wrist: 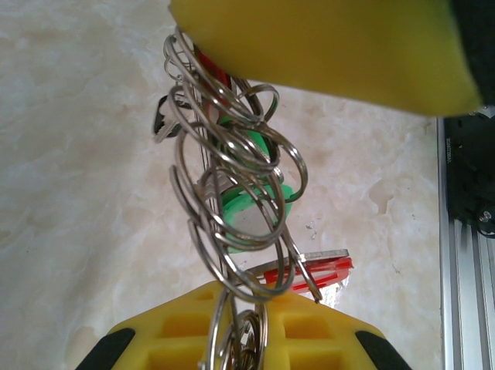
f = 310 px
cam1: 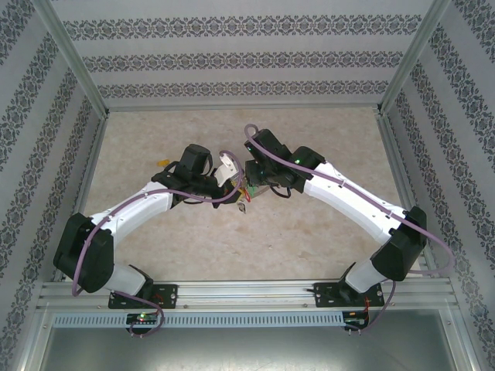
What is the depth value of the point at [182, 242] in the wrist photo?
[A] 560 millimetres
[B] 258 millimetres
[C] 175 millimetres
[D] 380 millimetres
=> B
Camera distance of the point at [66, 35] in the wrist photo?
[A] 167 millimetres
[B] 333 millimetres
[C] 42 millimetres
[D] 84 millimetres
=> B
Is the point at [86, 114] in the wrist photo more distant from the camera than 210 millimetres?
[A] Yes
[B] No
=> A
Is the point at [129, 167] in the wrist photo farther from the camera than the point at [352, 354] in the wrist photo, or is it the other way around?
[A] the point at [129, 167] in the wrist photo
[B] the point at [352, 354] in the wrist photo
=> A
